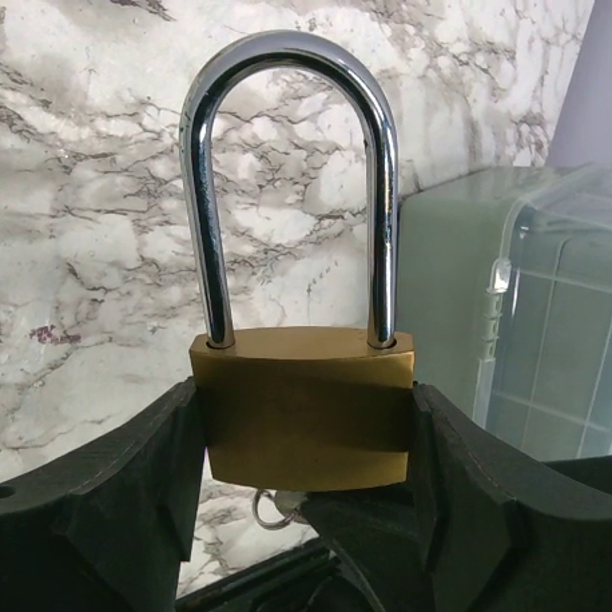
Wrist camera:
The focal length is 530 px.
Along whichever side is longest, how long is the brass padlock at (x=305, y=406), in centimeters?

11.2

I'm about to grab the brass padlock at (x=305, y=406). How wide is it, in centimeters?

4.5

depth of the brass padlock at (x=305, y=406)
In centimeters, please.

13.4

